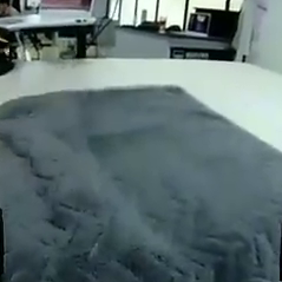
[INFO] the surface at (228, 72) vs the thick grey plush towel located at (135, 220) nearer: the thick grey plush towel located at (135, 220)
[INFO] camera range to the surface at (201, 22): 244.8 cm
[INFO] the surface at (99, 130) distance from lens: 31.1 cm
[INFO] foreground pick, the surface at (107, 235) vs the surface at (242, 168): the surface at (107, 235)
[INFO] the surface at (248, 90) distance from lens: 61.6 cm
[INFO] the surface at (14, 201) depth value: 18.2 cm
